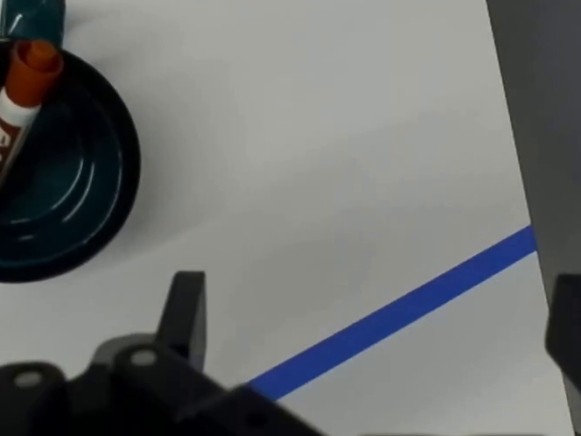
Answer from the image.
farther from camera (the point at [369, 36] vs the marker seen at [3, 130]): point at [369, 36]
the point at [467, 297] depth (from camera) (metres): 0.512
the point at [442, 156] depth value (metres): 0.477
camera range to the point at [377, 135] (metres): 0.449
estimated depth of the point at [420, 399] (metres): 0.507
